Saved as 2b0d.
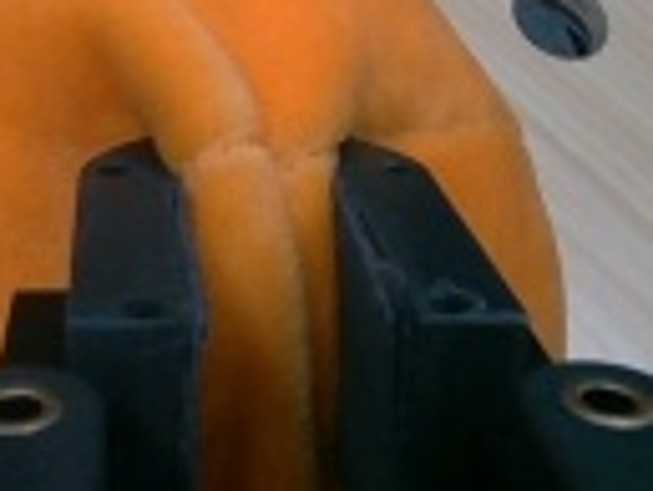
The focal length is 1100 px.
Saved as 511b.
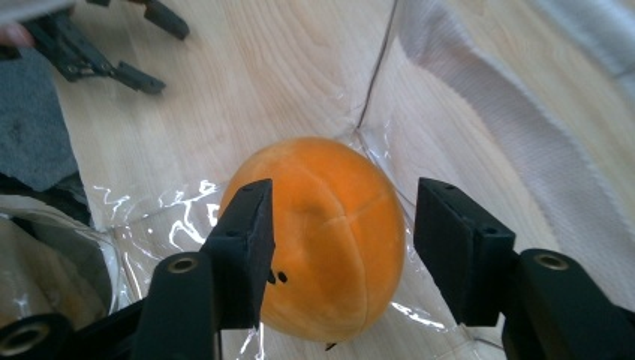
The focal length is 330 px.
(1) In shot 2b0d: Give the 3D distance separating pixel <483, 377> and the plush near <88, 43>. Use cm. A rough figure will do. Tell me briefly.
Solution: The distance from pixel <483, 377> to the plush near <88, 43> is 5 centimeters.
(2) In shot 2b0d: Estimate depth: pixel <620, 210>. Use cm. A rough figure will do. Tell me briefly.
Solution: Seen from the camera, pixel <620, 210> lies at a depth of 53 centimeters.
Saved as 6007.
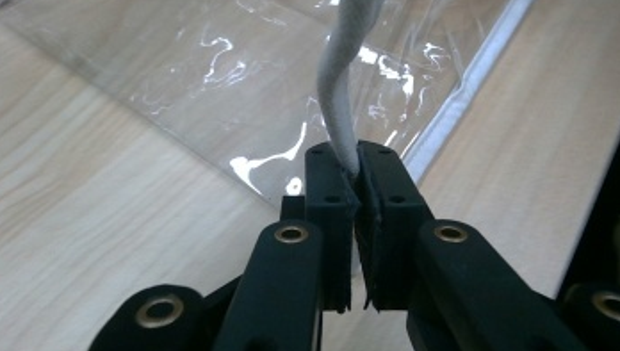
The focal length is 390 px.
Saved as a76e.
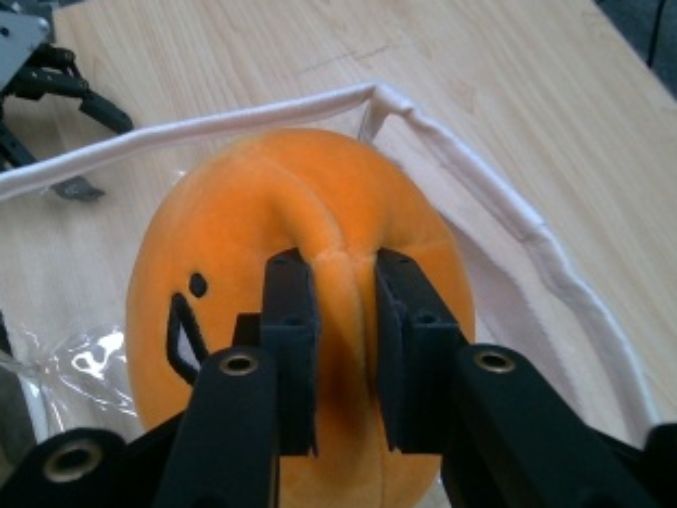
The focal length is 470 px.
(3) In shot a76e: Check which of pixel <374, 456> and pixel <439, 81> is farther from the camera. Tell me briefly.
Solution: Given pixel <374, 456> and pixel <439, 81>, the farther one from the lens is pixel <439, 81>.
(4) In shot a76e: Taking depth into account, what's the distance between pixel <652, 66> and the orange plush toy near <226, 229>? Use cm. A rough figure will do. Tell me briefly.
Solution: The distance of pixel <652, 66> from the orange plush toy near <226, 229> is about 160 centimeters.
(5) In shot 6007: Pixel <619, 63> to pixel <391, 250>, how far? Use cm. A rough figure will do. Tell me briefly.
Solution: As the crow flies, pixel <619, 63> to pixel <391, 250> is 20 centimeters.
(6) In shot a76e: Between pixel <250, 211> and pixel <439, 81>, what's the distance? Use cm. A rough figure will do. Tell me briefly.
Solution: Pixel <250, 211> and pixel <439, 81> are 37 centimeters apart.
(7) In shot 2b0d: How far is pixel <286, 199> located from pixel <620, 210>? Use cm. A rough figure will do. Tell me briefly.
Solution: A straight line from pixel <286, 199> to pixel <620, 210> would be 46 centimeters long.
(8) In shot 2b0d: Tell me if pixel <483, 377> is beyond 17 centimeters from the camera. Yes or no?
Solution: No
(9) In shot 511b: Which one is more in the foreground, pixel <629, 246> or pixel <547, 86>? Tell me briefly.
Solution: Out of pixel <629, 246> and pixel <547, 86>, closest to the camera is pixel <629, 246>.
